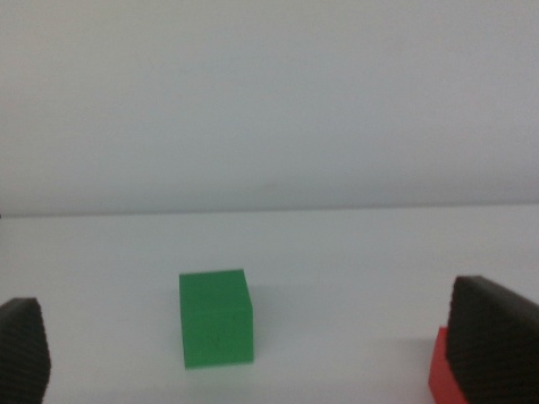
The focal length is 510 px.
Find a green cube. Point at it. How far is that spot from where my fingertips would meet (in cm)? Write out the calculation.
Where the fingertips would meet: at (246, 325), depth: about 11.9 cm
Green cube: at (216, 305), depth: about 34.7 cm
Forward = object depth - fingertip depth = 34.7 - 11.9 = 22.8 cm
Right of the fingertips: about -1.3 cm
Down from the fingertips: about 4.2 cm
Total distance = sqrt(forward^2 + right^2 + down^2) = sqrt(22.8^2 + (-1.3)^2 + 4.2^2) = 23.2 cm
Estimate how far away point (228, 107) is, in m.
0.589
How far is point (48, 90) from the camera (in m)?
0.578
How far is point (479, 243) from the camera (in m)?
0.520
